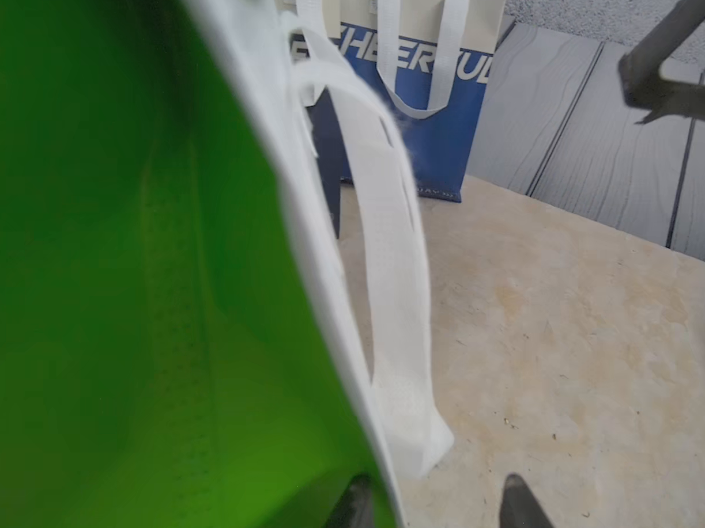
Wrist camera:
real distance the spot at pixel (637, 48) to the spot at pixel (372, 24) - 36.1 centimetres.
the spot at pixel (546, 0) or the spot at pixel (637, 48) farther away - The spot at pixel (546, 0).
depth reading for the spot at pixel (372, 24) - 42.3 centimetres.
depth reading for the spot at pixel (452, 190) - 52.4 centimetres.
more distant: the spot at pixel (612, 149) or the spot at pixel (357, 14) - The spot at pixel (612, 149).
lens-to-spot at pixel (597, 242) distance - 48.1 centimetres.
